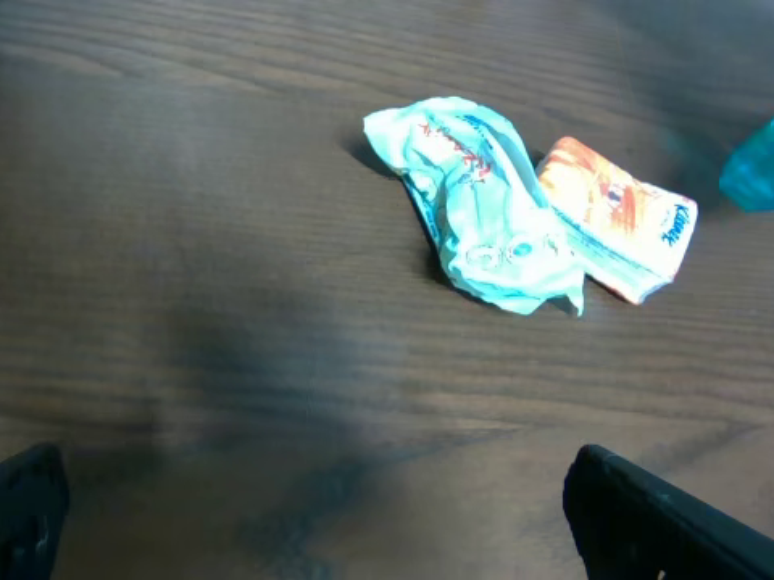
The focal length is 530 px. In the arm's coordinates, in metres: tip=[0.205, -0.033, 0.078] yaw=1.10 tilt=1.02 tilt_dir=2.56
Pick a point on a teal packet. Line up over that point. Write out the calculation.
Teal packet: pixel (447, 144)
Spot straight below the gripper: (256, 533)
Offset right in the picture: about 0.070 m
Offset up in the picture: about 0.151 m
Picture right, in the arm's axes = (cos(yaw), sin(yaw)) = (cos(1.10), sin(1.10)) = (0.454, 0.891)
Picture up, in the arm's axes = (-sin(yaw), cos(yaw)) = (-0.891, 0.454)
Move = offset right * picture right + offset up * picture up = 0.070 * (0.454, 0.891) + 0.151 * (-0.891, 0.454) = (-0.103, 0.131) m
Target = tip + move = (0.205, -0.033) + (-0.103, 0.131) = (0.102, 0.098) m
Length of the move = sqrt((-0.103)^2 + 0.131^2) = 0.167 m
Lined up before the move (within 0.02 m)? 0.167 >= 0.02, so no
